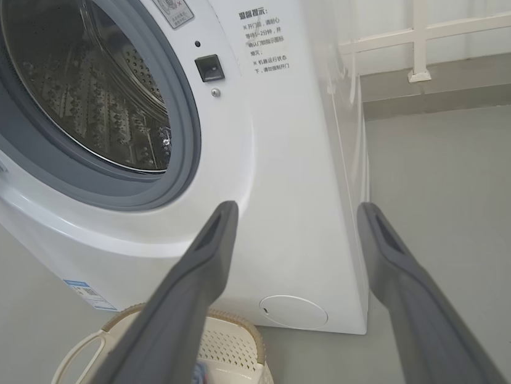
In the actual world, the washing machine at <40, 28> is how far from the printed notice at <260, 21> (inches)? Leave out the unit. 20.8
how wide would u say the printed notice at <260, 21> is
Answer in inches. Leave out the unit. 1.2
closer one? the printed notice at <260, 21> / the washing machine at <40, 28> printed notice
